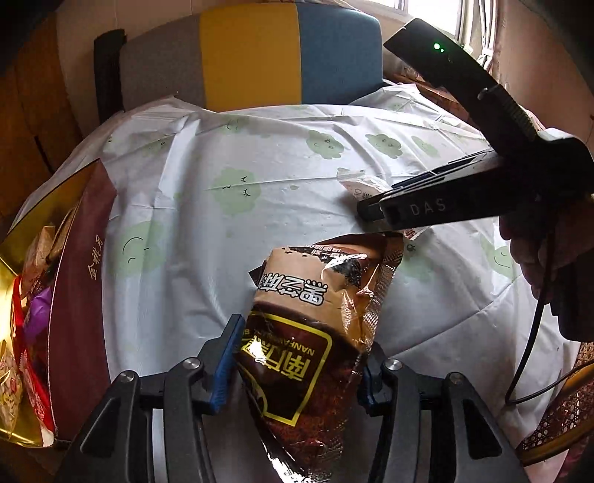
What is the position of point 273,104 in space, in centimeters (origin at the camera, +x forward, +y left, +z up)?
(74.7, 7.3, 60.9)

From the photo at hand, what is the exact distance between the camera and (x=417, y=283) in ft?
0.469

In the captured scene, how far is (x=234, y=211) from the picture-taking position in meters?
0.177

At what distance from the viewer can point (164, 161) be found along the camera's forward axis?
0.221 meters

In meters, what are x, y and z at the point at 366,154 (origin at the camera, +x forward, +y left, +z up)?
(0.249, -0.093, 0.130)

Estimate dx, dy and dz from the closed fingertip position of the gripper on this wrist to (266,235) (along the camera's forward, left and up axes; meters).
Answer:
(0.033, 0.018, 0.052)

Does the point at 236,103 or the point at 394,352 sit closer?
the point at 394,352

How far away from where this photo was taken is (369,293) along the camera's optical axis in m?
0.091

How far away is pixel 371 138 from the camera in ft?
0.918

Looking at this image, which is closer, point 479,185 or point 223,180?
point 479,185

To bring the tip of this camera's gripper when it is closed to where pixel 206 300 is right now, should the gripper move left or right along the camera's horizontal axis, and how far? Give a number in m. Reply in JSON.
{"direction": "left", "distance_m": 0.052}

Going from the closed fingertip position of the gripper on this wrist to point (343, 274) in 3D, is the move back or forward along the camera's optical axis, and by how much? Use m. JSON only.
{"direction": "back", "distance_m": 0.037}

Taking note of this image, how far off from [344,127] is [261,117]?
0.123 meters

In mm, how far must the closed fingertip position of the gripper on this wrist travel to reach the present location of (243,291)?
34

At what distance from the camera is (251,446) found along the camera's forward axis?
0.083 m

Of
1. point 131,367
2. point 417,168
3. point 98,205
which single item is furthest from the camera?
point 417,168

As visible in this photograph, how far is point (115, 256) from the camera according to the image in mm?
145

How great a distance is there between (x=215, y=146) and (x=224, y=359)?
0.257 meters

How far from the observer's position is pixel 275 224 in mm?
170

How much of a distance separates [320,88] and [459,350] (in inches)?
37.80

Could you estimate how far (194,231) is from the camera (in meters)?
0.166

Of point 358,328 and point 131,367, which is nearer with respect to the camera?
point 358,328

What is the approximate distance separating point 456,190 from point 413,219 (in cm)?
2.9

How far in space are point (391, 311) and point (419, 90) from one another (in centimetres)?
108.3

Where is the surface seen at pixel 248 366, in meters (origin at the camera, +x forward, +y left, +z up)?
(0.079, 0.016, -0.041)

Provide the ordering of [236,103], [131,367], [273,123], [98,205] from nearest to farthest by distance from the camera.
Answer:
[131,367] < [98,205] < [273,123] < [236,103]

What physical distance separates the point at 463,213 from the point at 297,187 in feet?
0.489
